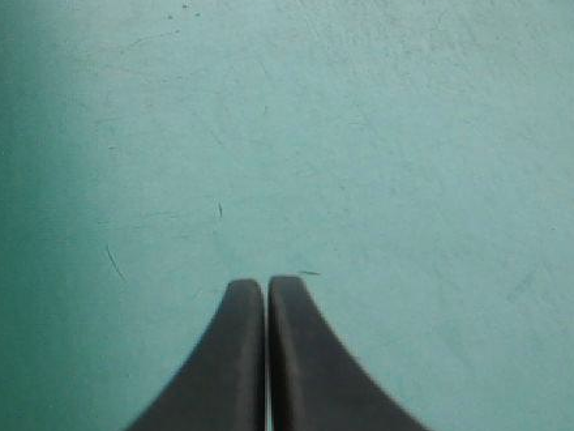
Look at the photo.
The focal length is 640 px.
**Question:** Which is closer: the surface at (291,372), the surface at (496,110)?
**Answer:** surface at (291,372)

